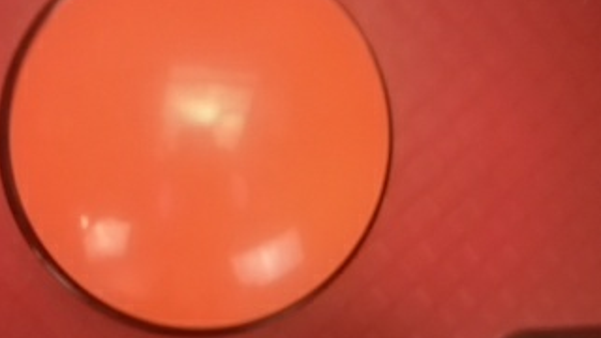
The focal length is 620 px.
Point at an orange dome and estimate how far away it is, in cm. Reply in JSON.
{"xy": [200, 134], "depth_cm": 11.8}
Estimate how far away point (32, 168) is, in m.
0.12
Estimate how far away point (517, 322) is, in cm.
16.6
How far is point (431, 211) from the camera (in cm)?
16.1
